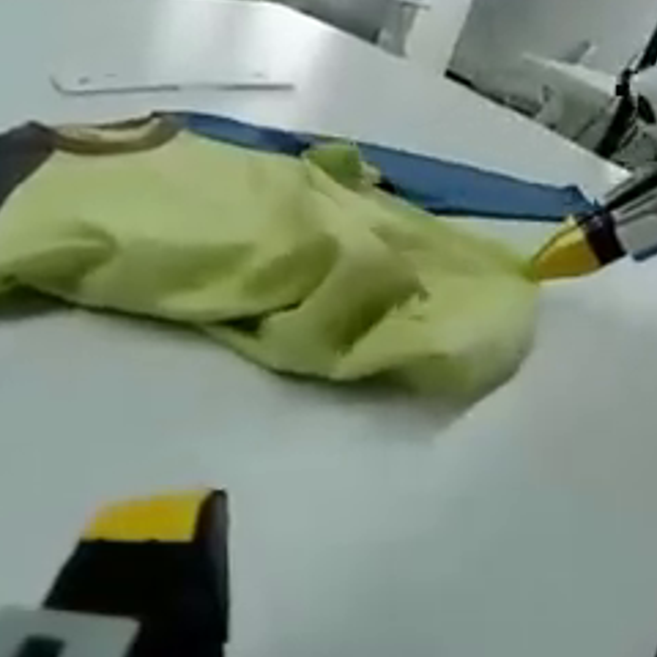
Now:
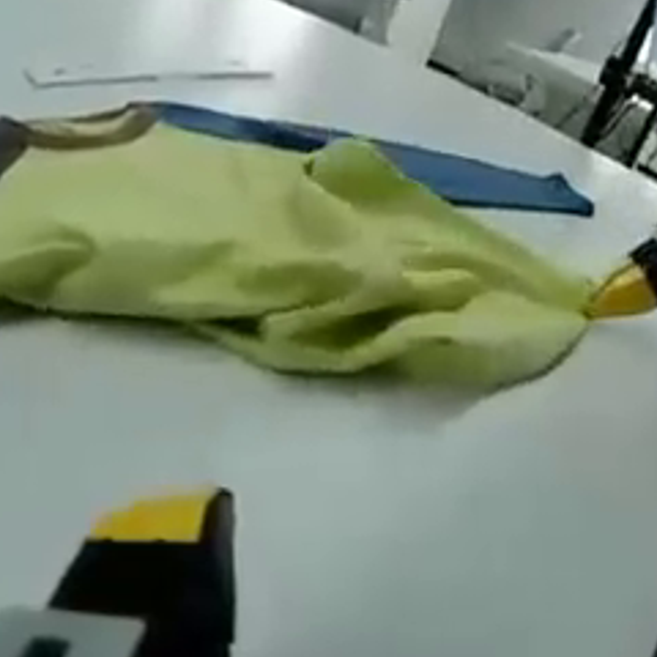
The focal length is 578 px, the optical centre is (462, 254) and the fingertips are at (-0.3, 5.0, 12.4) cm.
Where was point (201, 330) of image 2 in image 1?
[208, 330]
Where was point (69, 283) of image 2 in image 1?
[92, 279]
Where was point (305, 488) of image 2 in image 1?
[300, 493]
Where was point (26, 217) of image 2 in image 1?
[51, 216]
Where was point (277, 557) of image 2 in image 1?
[271, 560]
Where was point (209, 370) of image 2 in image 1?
[217, 368]
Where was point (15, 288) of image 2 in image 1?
[41, 279]
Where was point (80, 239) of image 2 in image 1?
[102, 237]
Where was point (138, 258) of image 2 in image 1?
[158, 259]
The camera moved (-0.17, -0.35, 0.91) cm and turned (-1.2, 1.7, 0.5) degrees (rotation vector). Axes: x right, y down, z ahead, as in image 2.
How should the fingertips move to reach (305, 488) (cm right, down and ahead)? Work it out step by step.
Same point in image 1: (300, 493)
Lens distortion: too large to triangulate
Depth by eye ≈ 19.2 cm
Right of the camera ≈ -5.7 cm
Down from the camera ≈ 8.5 cm
From the fingertips = (right, down, depth) − fingertips = (-5.7, 8.5, 19.2) − (-0.3, 5.0, 12.4) = (-5.4, 3.5, 6.8) cm
Between the fingers? no
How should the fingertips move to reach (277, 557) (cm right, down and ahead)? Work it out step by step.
Same point in image 1: (271, 560)
Lens distortion: too large to triangulate
Depth by eye ≈ 16.3 cm
Right of the camera ≈ -6.0 cm
Down from the camera ≈ 9.9 cm
From the fingertips = (right, down, depth) − fingertips = (-6.0, 9.9, 16.3) − (-0.3, 5.0, 12.4) = (-5.7, 4.9, 3.9) cm
Between the fingers? no
